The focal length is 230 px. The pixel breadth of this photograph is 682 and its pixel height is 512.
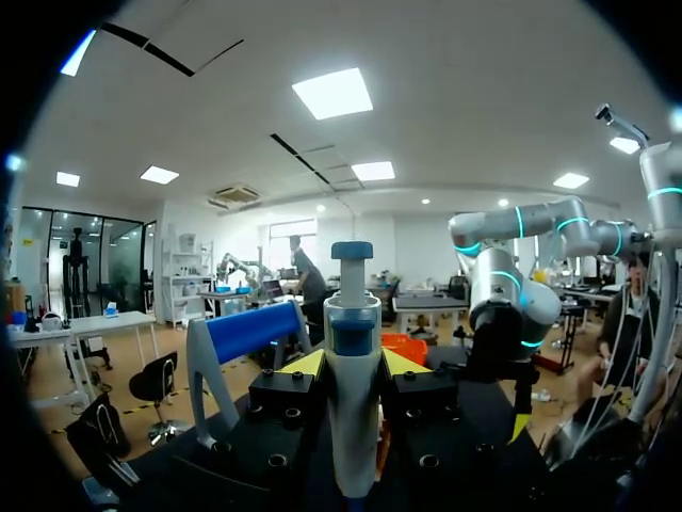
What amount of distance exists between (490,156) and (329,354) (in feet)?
11.487

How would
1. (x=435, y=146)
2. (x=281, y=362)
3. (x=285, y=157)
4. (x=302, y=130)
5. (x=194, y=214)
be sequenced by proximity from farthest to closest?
(x=194, y=214) → (x=285, y=157) → (x=435, y=146) → (x=302, y=130) → (x=281, y=362)

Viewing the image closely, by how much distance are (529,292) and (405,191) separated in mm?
3975

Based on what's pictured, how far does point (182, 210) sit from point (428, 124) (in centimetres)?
485.6

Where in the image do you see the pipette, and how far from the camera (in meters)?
(352, 396), 0.087 meters

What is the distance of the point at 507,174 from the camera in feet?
9.651

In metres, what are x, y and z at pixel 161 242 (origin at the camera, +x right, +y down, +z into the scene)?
(-3.856, -0.498, 3.349)

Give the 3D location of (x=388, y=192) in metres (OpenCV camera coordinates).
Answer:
(0.675, -1.397, 4.045)

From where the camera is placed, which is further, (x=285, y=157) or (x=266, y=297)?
(x=285, y=157)

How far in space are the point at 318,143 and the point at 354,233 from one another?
10.671 feet

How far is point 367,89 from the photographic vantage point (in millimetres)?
1479

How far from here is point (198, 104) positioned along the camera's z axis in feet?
4.379

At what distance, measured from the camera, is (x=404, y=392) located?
66 mm

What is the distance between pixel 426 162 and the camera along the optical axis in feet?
9.765

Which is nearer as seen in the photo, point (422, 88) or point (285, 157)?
point (422, 88)

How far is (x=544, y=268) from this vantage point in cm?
439.0

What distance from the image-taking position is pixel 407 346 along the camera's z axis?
81.5 cm

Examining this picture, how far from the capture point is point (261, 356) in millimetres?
2415
